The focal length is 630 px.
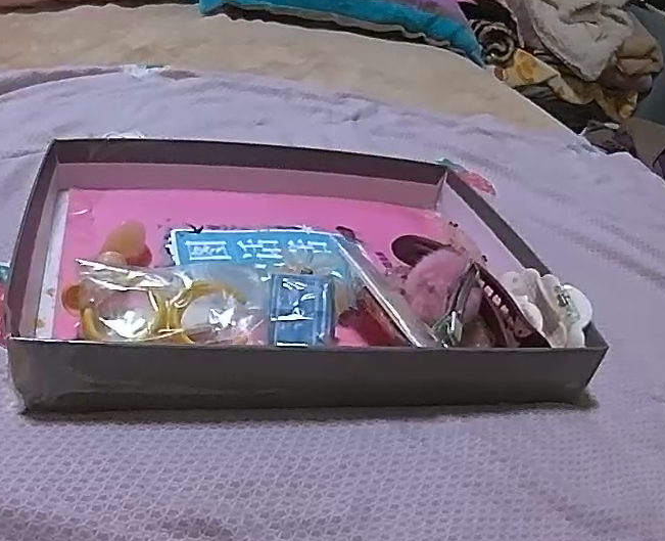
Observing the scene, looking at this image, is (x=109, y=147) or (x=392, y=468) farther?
(x=109, y=147)

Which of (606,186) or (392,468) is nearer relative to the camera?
(392,468)

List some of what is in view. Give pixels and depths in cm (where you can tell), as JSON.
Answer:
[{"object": "fluffy pink hair clip", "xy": [430, 271], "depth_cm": 32.4}, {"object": "clear plastic bag", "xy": [144, 307]}, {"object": "small blue packet", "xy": [299, 312], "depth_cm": 28.7}, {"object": "pink floor", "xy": [120, 206], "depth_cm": 40.8}, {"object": "lilac quilted bedspread", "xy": [205, 527], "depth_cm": 21.1}]

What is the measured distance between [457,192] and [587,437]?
234 mm

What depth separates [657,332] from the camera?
0.434 m

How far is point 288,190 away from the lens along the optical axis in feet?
1.545

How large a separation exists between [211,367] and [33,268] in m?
0.126

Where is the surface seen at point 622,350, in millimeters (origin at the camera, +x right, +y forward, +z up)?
(201, 398, -44)

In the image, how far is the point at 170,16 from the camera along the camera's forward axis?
1129 mm

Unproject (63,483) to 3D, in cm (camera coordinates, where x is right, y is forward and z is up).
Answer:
(-10.0, 21.1, -7.8)

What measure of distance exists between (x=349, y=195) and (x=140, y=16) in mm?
849

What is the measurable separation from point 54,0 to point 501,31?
117.9 centimetres

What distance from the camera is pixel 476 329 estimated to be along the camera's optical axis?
1.077 ft

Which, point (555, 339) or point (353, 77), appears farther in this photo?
point (353, 77)

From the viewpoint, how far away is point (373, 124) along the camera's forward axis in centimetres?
67.3

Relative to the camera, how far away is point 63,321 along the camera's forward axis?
295 millimetres

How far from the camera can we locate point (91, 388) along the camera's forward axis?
9.60 inches

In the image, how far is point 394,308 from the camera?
309 millimetres
